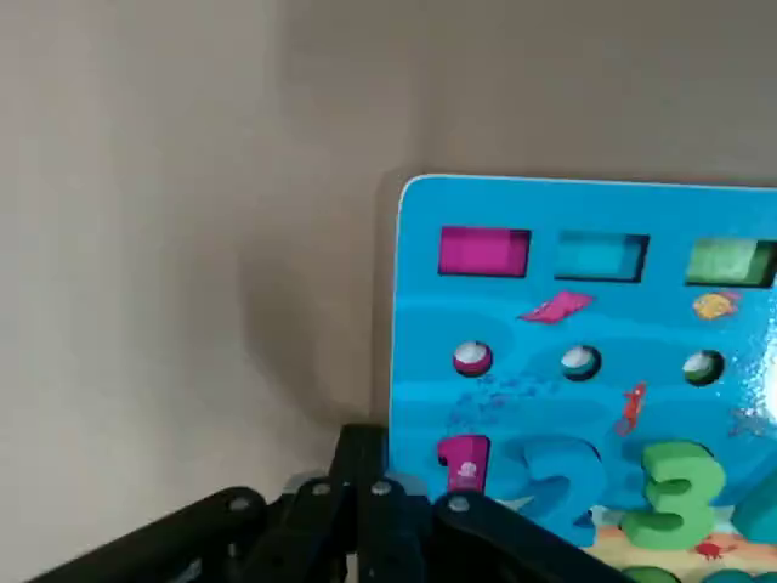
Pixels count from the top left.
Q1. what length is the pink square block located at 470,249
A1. Around 0.9in

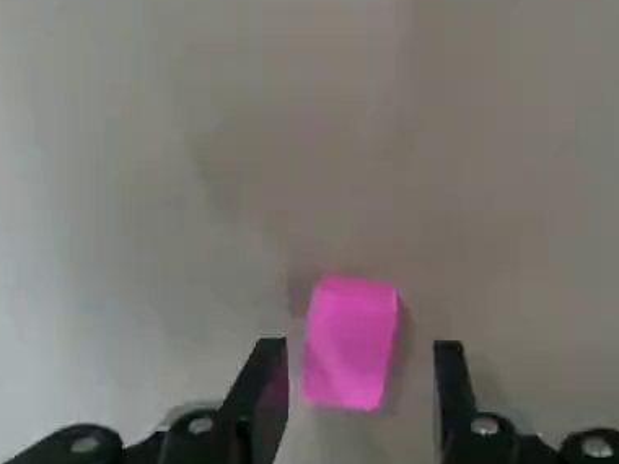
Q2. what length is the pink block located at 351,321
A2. Around 1.4in

